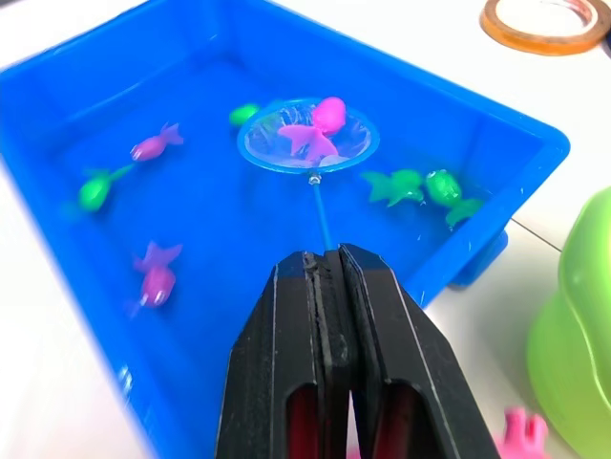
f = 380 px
At which pixel can you see a pink fish, and how far away, in meters?
=> <316, 125>, 0.20 meters
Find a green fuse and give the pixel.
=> I can't tell, because I don't see any green fuse.
